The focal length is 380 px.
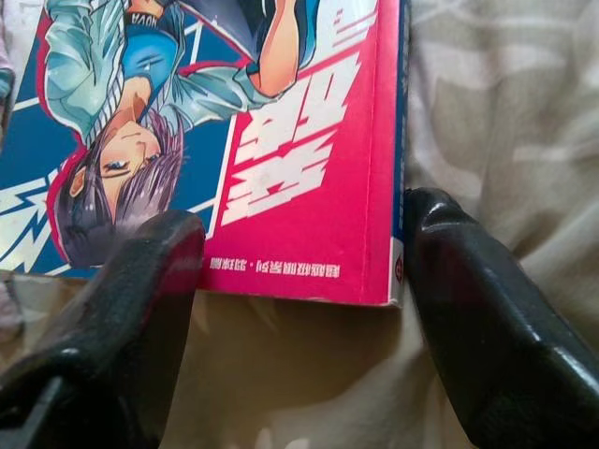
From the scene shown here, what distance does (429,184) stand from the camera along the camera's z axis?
100mm

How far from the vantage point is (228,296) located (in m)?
0.116

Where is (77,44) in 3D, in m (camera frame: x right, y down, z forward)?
(-0.091, -0.074, 0.157)

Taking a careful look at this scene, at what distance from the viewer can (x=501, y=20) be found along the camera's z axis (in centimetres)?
9.9

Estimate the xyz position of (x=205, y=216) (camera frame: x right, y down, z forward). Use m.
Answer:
(-0.027, -0.001, 0.113)

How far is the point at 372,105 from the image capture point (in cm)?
10.1

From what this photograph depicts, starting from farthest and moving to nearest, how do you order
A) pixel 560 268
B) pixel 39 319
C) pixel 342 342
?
pixel 39 319, pixel 342 342, pixel 560 268

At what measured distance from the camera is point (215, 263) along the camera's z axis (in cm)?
10.6

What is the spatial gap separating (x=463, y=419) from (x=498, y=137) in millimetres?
66

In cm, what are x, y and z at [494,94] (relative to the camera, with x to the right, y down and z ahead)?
(5.1, -3.2, 9.5)

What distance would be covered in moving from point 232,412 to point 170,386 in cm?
4.6

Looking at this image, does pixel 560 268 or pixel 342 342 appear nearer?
pixel 560 268

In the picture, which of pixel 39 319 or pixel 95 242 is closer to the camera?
pixel 95 242

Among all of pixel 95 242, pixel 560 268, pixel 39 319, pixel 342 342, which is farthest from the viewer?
pixel 39 319

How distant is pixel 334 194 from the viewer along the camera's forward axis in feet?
0.319

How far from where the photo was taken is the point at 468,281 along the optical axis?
0.215 ft

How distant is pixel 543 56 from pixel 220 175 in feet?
0.301

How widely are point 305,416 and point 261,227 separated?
0.053 metres

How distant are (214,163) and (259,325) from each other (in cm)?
5.2

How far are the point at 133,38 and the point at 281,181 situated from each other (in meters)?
0.094

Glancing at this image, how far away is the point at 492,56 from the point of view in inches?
3.84

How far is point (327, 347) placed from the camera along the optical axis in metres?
0.103

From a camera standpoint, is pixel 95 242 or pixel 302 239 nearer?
pixel 302 239
